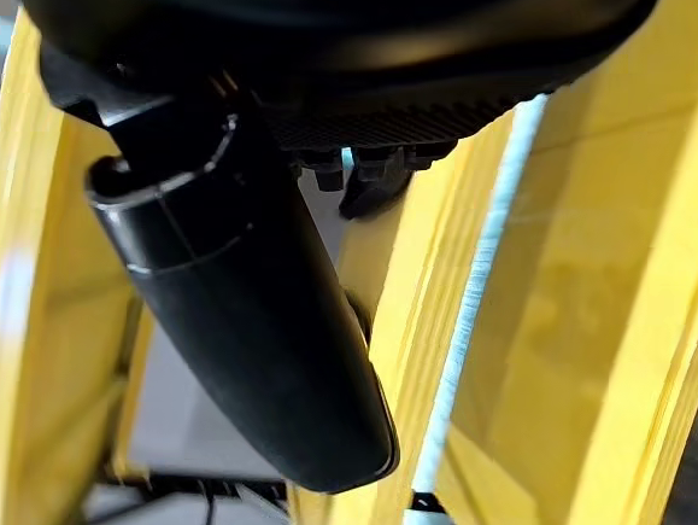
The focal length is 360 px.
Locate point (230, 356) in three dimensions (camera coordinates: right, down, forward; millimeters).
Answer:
(-22, 17, 67)

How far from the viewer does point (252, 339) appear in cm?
6.6

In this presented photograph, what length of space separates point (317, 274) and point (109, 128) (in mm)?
41

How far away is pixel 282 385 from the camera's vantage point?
72 millimetres

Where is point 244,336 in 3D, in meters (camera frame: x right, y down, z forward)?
(-0.019, 0.013, 0.065)

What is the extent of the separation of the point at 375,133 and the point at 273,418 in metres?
0.063

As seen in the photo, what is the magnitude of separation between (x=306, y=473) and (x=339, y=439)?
0.041ft

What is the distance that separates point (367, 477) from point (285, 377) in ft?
0.130

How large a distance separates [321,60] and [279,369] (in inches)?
2.13

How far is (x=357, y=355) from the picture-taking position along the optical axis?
8.2 cm

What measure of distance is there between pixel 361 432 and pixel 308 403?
17 mm

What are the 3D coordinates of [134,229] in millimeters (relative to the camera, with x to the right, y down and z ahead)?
(-33, -5, 55)

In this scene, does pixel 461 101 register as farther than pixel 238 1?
Yes

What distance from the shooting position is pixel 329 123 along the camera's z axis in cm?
7.2

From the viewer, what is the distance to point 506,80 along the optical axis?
2.35 inches

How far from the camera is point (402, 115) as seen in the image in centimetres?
7.0

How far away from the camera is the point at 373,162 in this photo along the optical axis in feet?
0.359

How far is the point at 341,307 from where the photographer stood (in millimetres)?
78

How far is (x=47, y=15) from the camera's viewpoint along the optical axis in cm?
4.4
